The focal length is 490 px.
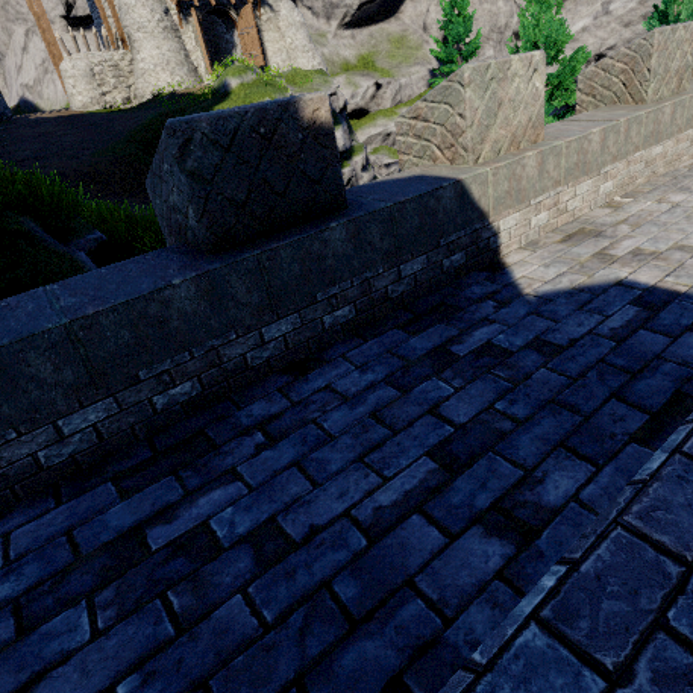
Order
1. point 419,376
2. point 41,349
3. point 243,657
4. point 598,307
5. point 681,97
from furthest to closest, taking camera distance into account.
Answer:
point 681,97 → point 598,307 → point 419,376 → point 41,349 → point 243,657

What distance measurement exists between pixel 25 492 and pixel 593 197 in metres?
6.82

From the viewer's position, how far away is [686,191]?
634 centimetres

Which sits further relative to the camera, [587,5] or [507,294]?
[587,5]

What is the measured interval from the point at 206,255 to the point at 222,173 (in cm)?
64

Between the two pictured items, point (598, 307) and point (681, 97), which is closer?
point (598, 307)

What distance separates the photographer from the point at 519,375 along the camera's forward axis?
360cm

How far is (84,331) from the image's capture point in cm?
328

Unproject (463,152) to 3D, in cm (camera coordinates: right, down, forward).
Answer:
(129, -212, 511)

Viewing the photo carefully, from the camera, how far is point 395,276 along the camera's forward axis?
15.3 ft

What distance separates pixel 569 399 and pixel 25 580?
3417 millimetres

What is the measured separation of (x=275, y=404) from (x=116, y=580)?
4.90ft

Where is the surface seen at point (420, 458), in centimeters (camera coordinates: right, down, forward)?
(48, 70, 307)

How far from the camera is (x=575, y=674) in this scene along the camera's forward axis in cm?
104

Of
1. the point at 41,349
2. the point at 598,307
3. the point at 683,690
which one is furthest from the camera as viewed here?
the point at 598,307

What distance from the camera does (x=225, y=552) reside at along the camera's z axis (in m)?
2.79

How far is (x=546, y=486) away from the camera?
2702mm

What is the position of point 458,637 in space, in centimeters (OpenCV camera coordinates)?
(50, 126, 213)

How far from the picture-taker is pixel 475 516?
2641 mm

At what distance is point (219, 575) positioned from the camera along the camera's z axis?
2669mm

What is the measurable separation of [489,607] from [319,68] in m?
37.4

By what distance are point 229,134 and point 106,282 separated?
1419 millimetres

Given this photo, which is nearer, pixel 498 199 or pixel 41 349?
pixel 41 349
